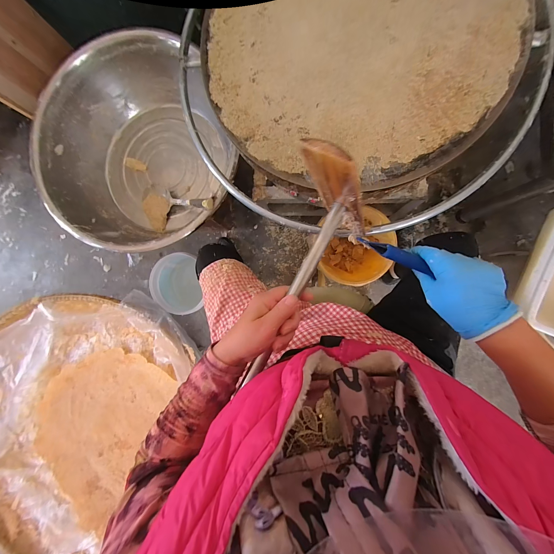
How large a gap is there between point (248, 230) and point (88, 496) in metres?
1.02

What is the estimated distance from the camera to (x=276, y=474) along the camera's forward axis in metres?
0.16

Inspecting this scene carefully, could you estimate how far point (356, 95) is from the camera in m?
0.45

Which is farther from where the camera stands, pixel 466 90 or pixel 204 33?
pixel 204 33

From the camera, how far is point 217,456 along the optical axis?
166 millimetres

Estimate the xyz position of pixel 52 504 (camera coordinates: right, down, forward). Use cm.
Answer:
(-67.0, 67.9, 72.9)

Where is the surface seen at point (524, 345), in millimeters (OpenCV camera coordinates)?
(262, 73, 260)

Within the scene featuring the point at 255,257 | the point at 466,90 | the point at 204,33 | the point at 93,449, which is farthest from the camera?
the point at 255,257

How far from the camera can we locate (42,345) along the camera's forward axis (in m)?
0.70

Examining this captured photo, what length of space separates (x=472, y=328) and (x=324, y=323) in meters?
0.21

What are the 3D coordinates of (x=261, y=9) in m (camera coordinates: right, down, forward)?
(-0.029, -0.512, 0.467)

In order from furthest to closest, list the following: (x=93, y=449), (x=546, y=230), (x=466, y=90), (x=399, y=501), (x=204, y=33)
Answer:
(x=93, y=449) > (x=546, y=230) > (x=204, y=33) > (x=466, y=90) > (x=399, y=501)

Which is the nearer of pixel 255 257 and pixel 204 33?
pixel 204 33

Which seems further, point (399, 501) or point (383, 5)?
point (383, 5)

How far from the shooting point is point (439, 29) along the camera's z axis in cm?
43.4

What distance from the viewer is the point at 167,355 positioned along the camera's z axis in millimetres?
585

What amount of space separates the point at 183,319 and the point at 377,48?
1.06 m

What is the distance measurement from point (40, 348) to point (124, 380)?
263 mm

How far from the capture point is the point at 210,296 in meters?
0.56

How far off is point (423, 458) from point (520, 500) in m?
0.05

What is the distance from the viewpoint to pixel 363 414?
17.1 cm

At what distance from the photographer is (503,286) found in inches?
10.97

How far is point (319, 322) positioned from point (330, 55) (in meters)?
0.49
